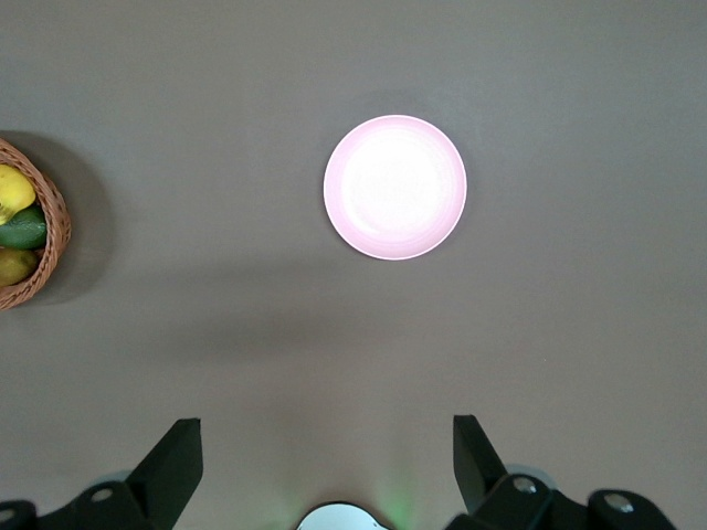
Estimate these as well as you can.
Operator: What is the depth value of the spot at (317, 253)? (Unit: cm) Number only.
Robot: 62.9
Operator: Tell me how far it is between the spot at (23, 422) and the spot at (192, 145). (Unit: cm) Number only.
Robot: 52.4
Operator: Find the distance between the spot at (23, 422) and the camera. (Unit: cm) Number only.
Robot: 67.8
